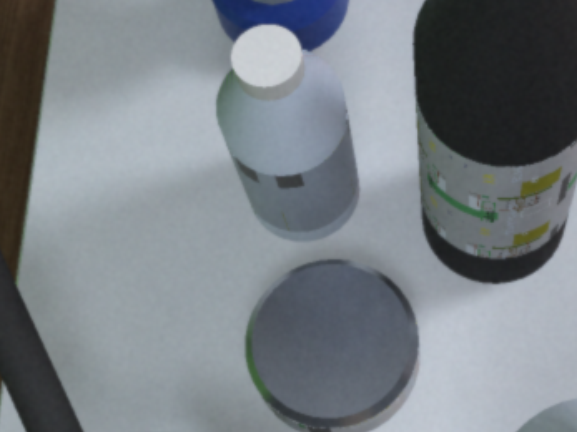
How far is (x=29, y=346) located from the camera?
0.528 metres

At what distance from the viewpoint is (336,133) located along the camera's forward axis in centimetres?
54.9

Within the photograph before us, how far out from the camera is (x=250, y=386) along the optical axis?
0.614 meters

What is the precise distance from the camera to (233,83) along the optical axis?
53.8 cm

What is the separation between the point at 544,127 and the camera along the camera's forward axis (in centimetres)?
44.8

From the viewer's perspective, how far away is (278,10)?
2.141ft
